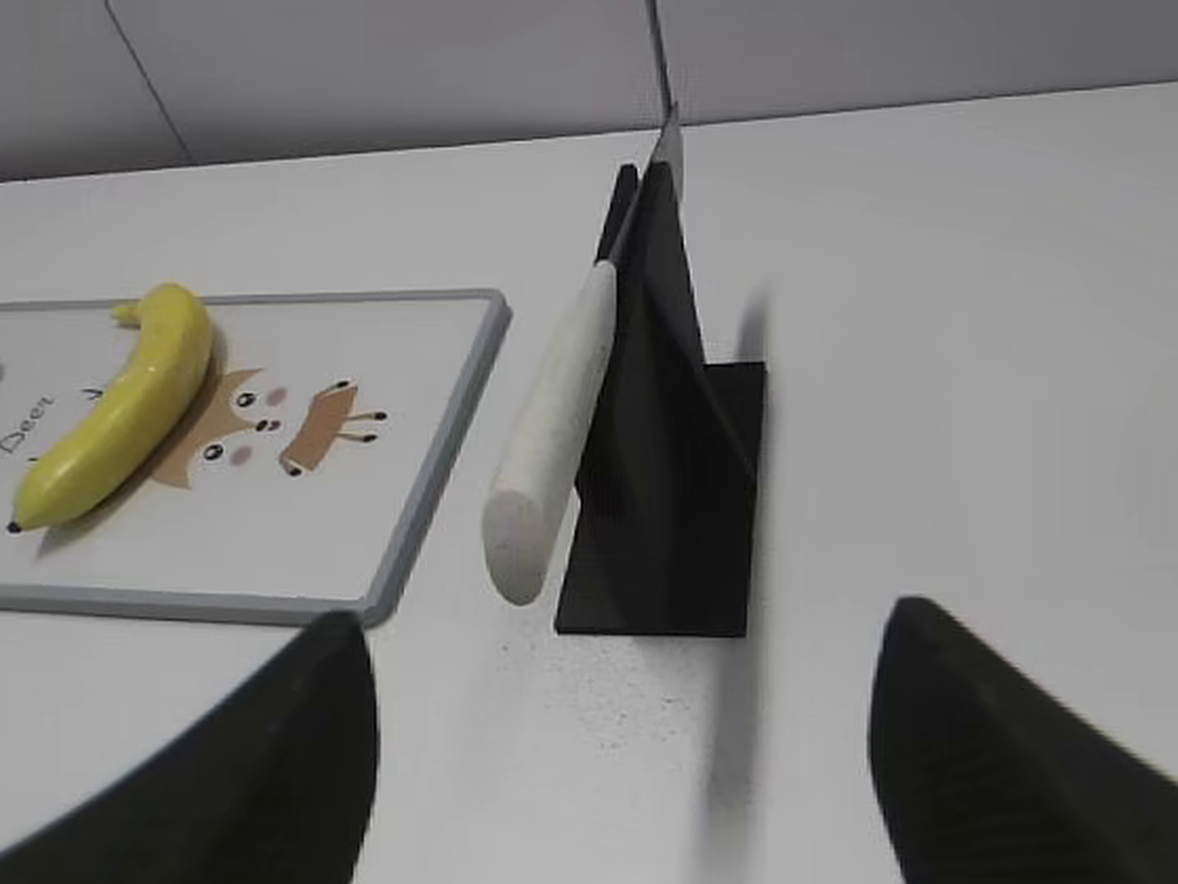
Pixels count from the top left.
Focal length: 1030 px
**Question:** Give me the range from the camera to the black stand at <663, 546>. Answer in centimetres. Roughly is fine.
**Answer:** 40

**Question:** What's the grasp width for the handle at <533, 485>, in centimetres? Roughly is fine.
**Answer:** 2

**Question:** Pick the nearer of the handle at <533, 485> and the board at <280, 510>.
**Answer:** handle

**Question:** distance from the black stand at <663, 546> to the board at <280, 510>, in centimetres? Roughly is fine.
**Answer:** 20

